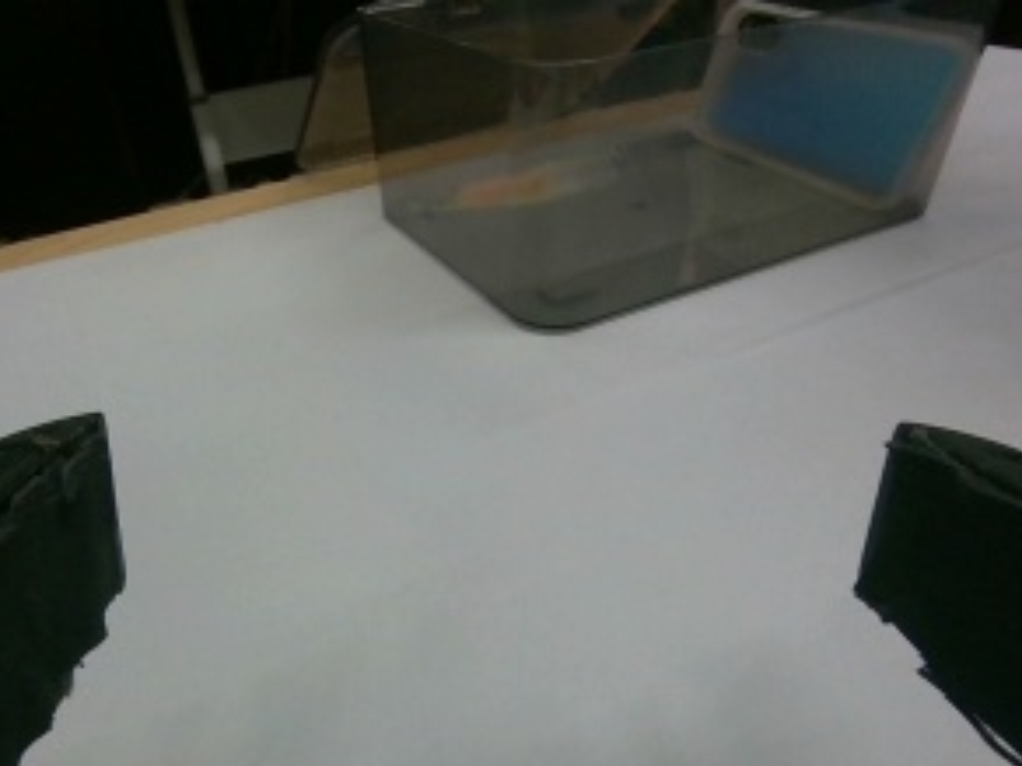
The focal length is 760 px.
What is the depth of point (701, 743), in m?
0.162
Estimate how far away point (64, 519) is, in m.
0.075
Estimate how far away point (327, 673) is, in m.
0.184
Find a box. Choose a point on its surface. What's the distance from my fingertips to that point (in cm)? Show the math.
Where the fingertips would meet: pixel (484, 470), depth ~ 11.4 cm
Box: pixel (635, 148), depth ~ 26.2 cm
Ahead = object depth - fingertip depth = 26.2 - 11.4 = 14.8 cm
Right of the fingertips ~ 6.5 cm
Down from the fingertips ~ -10.2 cm
Distance = sqrt(ahead**2 + right**2 + down**2) = sqrt(14.8**2 + 6.5**2 + (-10.2)**2) = 19.1 cm
